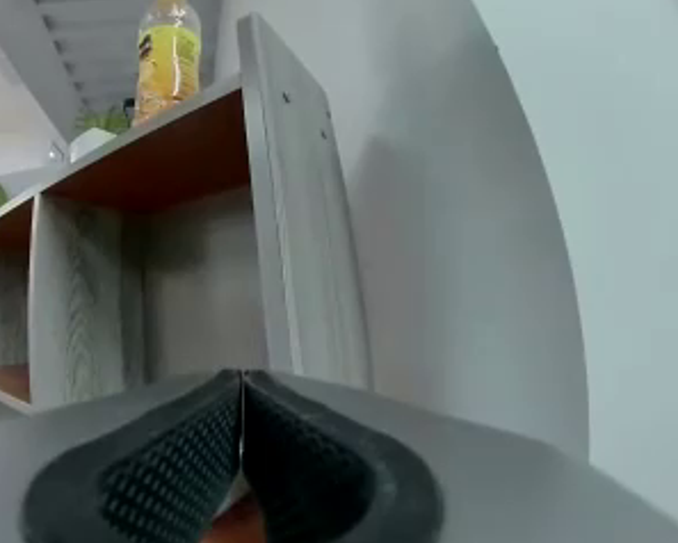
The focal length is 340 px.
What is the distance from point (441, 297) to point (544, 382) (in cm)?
9.4

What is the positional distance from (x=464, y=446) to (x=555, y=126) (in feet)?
0.62

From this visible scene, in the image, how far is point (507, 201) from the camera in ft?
0.65

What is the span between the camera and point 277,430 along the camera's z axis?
96 mm

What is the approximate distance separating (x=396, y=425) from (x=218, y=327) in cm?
26.7

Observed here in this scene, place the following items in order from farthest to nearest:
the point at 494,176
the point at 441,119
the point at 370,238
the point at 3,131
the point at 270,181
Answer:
the point at 3,131, the point at 370,238, the point at 441,119, the point at 494,176, the point at 270,181

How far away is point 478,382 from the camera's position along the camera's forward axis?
0.23 meters

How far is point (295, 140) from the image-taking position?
7.66 inches

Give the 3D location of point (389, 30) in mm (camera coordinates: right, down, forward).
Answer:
(56, -212, 269)

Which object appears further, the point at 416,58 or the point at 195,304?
the point at 195,304

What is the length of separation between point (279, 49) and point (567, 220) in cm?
20.0

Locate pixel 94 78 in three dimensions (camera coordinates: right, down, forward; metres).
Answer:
(-1.759, -1.404, 1.840)

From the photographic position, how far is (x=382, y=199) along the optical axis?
0.32 m

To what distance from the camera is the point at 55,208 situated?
252mm

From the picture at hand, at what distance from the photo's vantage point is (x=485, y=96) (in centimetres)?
19.8

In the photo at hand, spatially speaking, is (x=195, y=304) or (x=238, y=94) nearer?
(x=238, y=94)

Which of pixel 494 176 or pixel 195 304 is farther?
pixel 195 304

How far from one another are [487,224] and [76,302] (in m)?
0.35

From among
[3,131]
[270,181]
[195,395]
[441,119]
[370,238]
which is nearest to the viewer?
[195,395]

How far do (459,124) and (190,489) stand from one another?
24.3 cm

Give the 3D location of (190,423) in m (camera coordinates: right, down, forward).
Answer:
(-0.035, 0.040, 0.080)

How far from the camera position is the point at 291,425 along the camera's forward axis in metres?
0.09

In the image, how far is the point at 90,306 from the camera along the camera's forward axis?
28.6 cm
